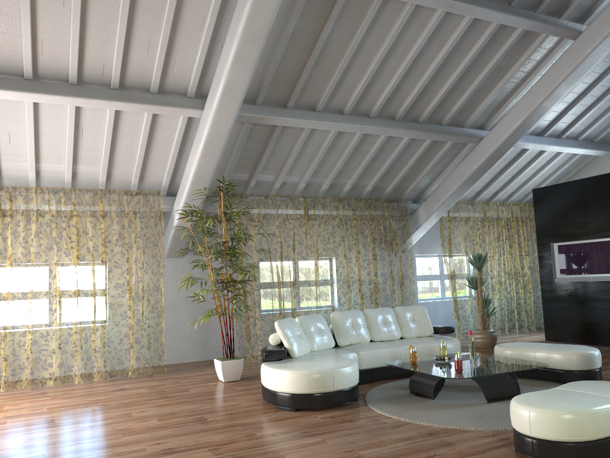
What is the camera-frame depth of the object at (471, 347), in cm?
524.6
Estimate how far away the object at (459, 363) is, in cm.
478.3
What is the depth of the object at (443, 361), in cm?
534.7
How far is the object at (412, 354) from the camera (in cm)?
539.7
